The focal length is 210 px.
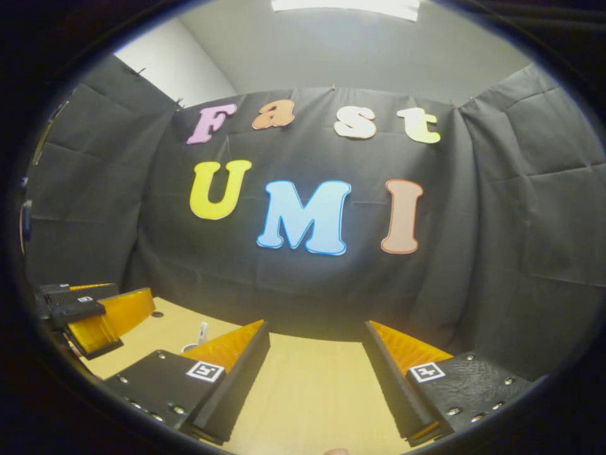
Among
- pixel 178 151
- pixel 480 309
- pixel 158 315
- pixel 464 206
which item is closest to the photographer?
pixel 480 309

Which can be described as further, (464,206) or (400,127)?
(400,127)

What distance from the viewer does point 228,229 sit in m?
0.843

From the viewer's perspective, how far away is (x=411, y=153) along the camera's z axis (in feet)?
2.545

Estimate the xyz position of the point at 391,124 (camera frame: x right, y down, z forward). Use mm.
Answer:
(432, -602, 840)

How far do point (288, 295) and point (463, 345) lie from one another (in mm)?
789

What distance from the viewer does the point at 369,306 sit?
0.689 m

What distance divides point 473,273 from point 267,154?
3.601 ft

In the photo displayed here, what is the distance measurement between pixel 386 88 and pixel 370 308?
1.885 meters

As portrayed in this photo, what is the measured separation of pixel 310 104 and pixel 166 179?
95.3 cm

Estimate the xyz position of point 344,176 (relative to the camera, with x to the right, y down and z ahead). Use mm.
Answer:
(168, -240, 806)

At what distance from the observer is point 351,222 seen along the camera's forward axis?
0.754 metres

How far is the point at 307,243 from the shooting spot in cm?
77.0

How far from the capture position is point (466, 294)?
0.592 meters

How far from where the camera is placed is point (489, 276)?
49.9cm

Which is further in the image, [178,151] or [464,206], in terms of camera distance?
[178,151]

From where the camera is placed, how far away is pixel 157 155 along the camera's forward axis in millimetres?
1027

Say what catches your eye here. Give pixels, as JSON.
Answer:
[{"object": "toothbrush", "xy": [202, 331]}]
